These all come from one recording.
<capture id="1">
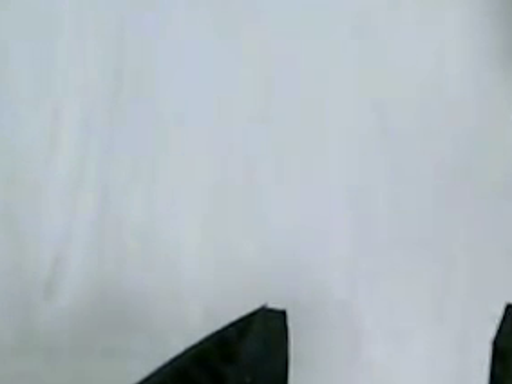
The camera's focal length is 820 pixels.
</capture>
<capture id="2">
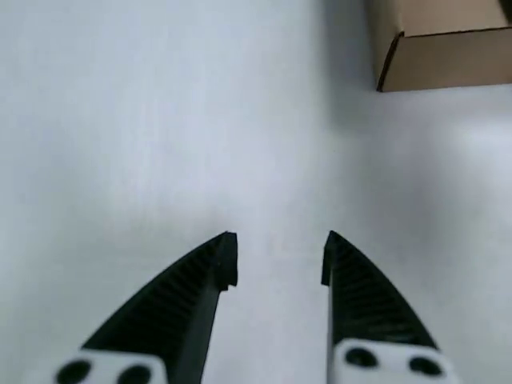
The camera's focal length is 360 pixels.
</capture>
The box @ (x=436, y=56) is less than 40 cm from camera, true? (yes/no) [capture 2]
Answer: yes
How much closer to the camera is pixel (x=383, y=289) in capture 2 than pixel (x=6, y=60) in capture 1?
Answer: 12.9 cm
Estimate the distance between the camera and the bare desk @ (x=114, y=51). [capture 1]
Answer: 22.3 cm
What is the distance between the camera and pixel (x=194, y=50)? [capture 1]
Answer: 21.9 cm
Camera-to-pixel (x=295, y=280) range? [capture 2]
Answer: 19.1 cm
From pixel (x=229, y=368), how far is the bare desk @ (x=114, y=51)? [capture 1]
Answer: 12.7 cm
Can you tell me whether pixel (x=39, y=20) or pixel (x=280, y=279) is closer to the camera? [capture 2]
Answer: pixel (x=280, y=279)
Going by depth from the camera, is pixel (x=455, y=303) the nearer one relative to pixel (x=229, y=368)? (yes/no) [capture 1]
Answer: no
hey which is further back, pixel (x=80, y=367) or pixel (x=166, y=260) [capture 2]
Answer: pixel (x=166, y=260)
